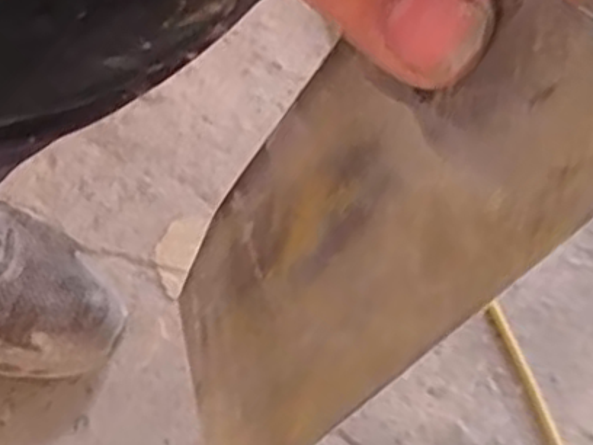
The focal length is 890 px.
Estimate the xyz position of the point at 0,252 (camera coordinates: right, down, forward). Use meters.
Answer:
(-0.210, 0.021, 0.612)

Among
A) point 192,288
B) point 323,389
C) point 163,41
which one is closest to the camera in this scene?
point 323,389

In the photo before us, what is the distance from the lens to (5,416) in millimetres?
606

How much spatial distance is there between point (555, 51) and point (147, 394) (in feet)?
1.734

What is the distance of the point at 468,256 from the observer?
15.3cm

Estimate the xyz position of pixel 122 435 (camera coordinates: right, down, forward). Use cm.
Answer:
(-12.2, 14.9, 60.6)

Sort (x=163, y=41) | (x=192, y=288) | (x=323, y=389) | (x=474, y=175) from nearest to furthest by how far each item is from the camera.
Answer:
(x=474, y=175) < (x=323, y=389) < (x=192, y=288) < (x=163, y=41)

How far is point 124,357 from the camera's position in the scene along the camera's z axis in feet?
2.105

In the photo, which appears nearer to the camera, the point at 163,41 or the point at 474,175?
the point at 474,175

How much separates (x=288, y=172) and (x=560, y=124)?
8.0 cm

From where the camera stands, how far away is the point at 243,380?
213 mm

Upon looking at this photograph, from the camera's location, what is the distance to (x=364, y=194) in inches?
7.11

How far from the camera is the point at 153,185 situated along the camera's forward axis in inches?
29.31

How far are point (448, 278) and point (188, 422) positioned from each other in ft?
1.600

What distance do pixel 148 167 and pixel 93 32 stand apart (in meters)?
0.356

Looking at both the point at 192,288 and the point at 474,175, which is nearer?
the point at 474,175

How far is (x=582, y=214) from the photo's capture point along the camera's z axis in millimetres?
135

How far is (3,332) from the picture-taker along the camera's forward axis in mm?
593

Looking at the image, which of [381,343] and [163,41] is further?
[163,41]

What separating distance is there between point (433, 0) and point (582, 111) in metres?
0.034

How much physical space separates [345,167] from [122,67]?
266 millimetres

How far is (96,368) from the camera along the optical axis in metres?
0.630

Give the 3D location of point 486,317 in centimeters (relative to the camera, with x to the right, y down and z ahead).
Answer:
(14.5, 7.4, 69.9)
